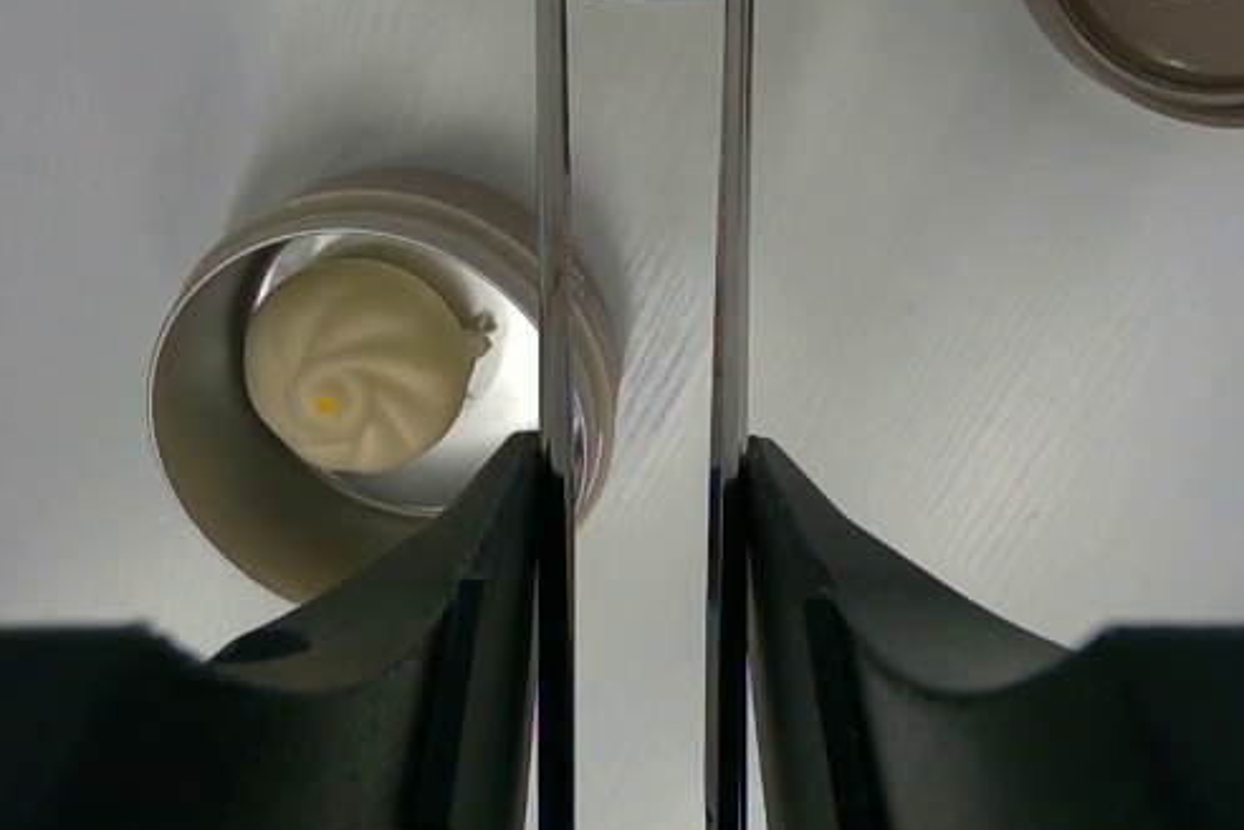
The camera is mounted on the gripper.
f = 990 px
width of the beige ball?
5.6 centimetres
